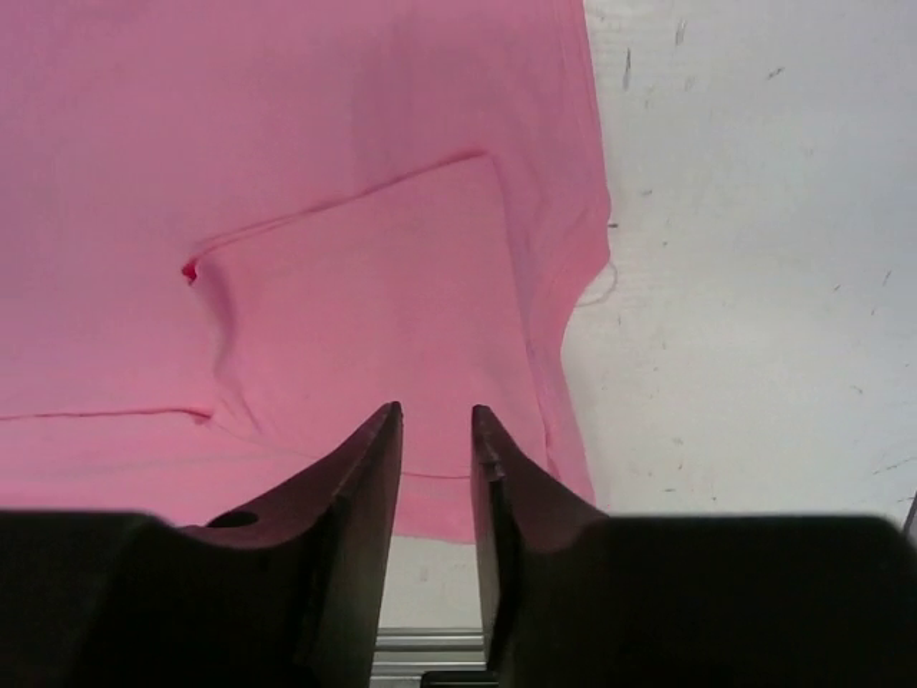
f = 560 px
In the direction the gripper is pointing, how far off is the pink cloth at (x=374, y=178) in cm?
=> Approximately 15.3 centimetres.
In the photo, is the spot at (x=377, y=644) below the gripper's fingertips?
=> Yes.
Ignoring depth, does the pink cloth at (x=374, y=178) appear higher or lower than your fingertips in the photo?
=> Higher.
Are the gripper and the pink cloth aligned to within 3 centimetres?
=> No.
